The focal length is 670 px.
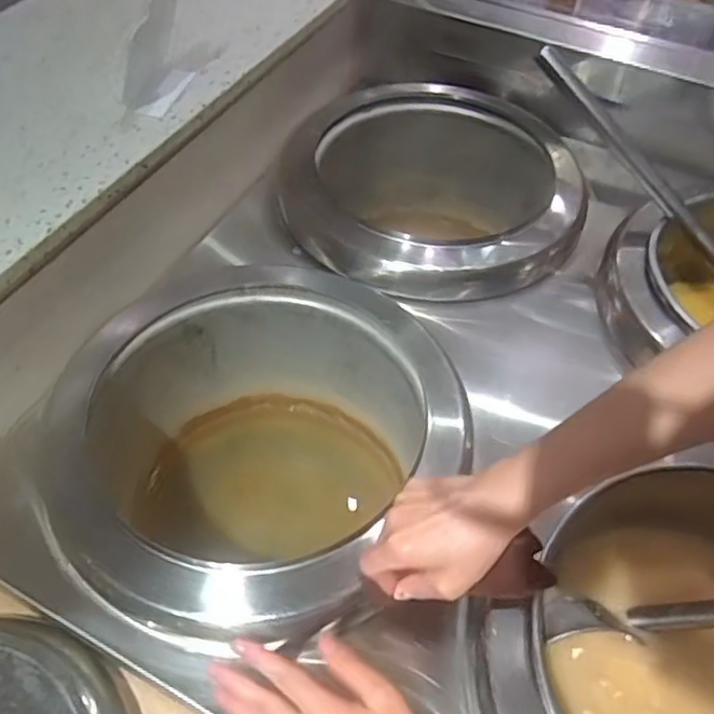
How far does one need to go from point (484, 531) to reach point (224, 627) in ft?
0.642

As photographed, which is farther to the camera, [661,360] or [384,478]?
[384,478]

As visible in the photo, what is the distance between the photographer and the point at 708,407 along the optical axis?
1.212 feet

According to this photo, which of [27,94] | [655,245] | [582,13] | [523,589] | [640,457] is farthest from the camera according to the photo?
[582,13]

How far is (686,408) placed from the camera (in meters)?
0.374

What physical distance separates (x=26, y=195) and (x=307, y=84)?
45.7 cm

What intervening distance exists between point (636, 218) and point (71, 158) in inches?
23.04

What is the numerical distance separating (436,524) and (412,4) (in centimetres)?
68.1

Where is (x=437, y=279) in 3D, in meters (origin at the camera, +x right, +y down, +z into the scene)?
(0.083, -0.079, 0.685)

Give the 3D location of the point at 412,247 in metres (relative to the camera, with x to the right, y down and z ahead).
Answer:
(0.057, -0.112, 0.679)

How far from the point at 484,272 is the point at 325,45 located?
0.395 metres

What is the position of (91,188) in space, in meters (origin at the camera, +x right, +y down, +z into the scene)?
(-0.224, -0.142, 0.561)

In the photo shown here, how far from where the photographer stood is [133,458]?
69.1 centimetres

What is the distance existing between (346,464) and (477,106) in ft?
1.560

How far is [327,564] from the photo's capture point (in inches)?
18.89

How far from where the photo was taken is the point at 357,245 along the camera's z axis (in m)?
0.689

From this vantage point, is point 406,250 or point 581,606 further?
point 406,250

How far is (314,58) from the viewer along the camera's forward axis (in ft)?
2.839

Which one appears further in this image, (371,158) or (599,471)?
(371,158)

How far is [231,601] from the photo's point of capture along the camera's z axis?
0.464m

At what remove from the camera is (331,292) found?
0.655 meters

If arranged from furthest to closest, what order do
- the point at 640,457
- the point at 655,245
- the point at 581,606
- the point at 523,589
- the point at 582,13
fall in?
the point at 582,13, the point at 655,245, the point at 581,606, the point at 523,589, the point at 640,457

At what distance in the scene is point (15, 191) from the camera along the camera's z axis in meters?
0.557
